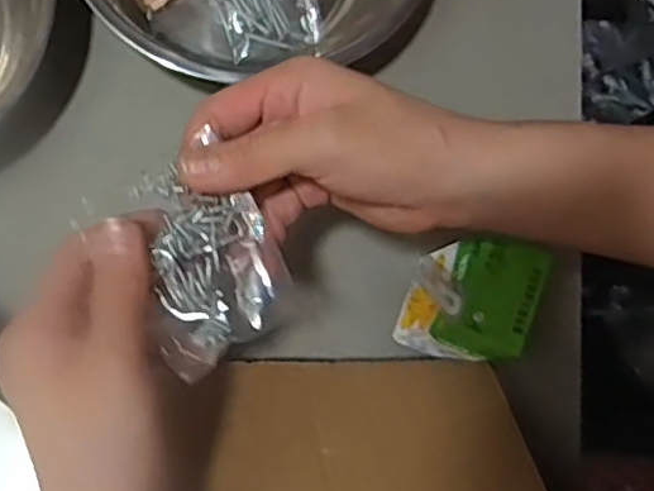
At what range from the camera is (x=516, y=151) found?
33.6 cm

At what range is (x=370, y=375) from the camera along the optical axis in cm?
46.4

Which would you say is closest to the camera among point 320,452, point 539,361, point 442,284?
point 320,452

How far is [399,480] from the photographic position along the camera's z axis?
1.357 ft

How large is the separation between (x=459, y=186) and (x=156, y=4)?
0.989ft

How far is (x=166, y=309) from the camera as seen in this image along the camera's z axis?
0.314 meters

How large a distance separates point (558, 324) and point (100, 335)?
36.5 cm

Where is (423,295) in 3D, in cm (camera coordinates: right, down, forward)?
(6.1, 3.4, 51.3)

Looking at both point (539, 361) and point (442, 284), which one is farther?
point (539, 361)

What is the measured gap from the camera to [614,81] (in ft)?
2.218

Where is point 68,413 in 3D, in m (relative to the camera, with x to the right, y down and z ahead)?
(-0.100, 0.065, 0.279)

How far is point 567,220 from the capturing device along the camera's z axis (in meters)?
0.367

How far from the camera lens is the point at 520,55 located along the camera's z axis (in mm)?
593

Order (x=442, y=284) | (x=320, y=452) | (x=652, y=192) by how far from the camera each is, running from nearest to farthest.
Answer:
(x=652, y=192) < (x=320, y=452) < (x=442, y=284)

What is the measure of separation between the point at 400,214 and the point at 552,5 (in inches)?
12.71

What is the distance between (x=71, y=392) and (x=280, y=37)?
1.120ft

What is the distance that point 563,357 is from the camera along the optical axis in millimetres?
553

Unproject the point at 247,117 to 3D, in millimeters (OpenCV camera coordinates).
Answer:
(-37, -57, 341)

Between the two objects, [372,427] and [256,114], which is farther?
[372,427]

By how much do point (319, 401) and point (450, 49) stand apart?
0.993 feet

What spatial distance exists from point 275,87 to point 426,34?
29.8 cm

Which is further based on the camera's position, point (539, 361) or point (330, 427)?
point (539, 361)

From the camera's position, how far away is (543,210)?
358mm
